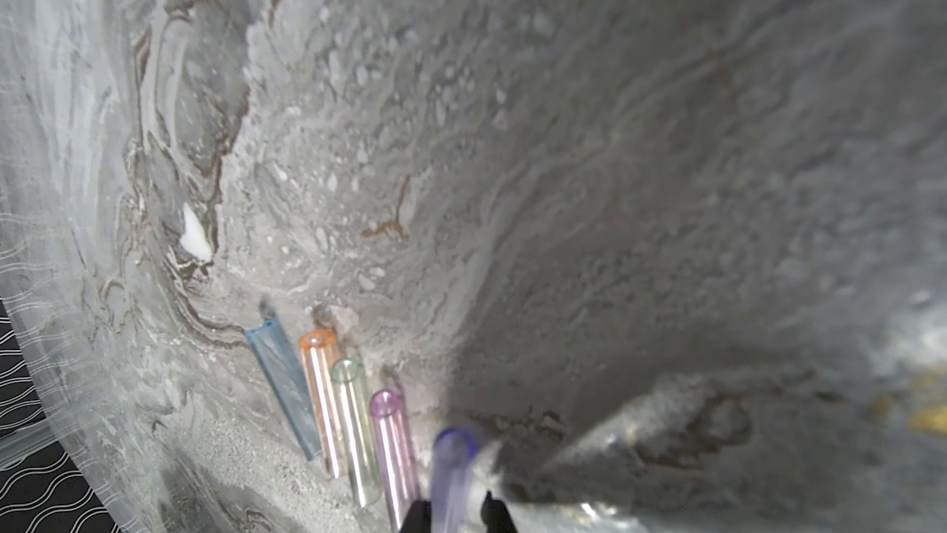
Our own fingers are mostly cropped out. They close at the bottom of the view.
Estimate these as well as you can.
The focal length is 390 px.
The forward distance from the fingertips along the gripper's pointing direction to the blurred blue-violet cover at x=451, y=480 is 1.2 cm.
